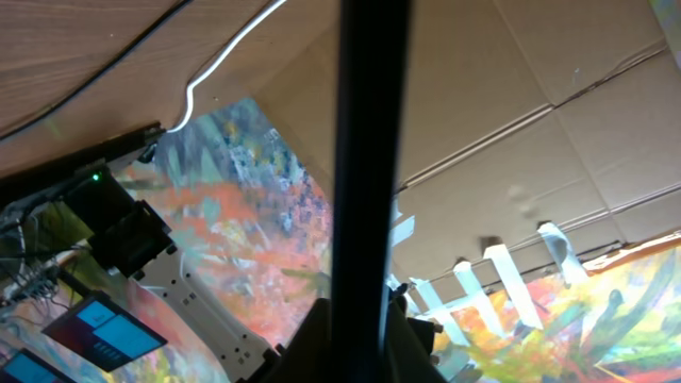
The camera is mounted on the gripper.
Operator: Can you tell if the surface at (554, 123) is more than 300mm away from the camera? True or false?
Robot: True
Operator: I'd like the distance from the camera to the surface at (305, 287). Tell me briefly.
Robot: Depth: 1246mm.
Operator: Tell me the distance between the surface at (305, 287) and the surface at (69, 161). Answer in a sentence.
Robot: My estimate is 933mm.
